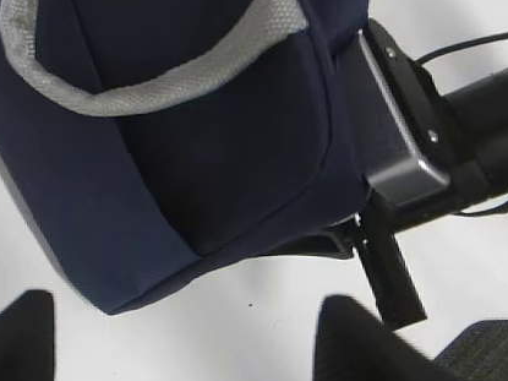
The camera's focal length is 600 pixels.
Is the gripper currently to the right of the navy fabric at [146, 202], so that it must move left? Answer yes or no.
Yes.
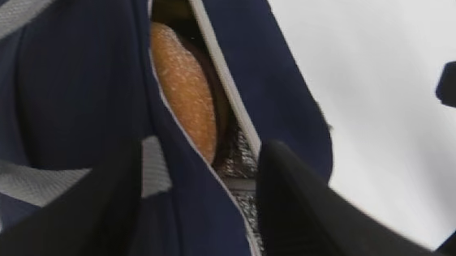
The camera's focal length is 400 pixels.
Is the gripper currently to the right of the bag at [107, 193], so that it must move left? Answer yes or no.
Yes.
